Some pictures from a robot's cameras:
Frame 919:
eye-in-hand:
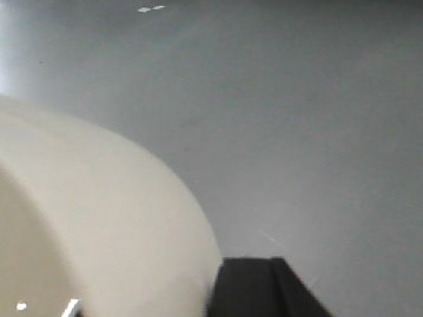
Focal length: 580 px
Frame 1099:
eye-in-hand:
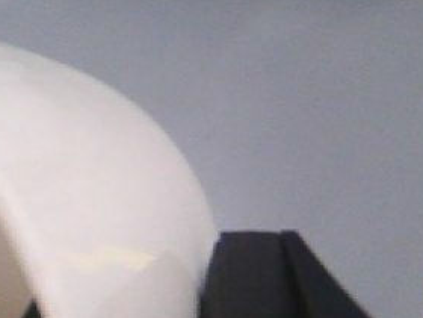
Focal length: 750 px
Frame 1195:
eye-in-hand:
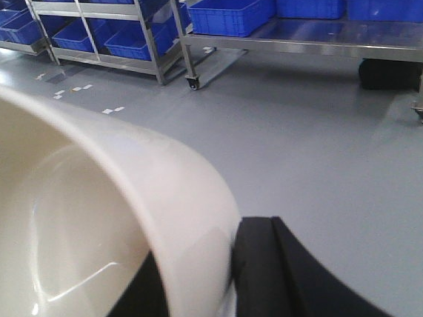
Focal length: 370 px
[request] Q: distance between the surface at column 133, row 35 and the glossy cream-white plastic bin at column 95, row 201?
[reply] Somewhere around 290 centimetres.
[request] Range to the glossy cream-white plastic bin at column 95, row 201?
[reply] Maybe 17 centimetres.
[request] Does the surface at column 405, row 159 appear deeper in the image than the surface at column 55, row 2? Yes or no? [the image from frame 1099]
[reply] no
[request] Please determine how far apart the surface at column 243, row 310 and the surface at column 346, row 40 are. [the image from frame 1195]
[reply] About 194 centimetres apart.
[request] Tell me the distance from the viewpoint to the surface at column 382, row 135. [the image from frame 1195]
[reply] Approximately 173 centimetres.
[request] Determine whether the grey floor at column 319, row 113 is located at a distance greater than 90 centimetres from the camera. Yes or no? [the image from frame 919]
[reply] yes
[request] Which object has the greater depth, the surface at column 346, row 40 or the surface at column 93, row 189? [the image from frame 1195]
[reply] The surface at column 346, row 40.
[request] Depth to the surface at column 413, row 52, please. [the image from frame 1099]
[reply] That's 186 centimetres.
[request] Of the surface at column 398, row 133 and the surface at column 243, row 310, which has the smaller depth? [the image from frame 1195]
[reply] Going with the surface at column 243, row 310.
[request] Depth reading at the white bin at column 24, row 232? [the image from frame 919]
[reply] 16 centimetres or so.
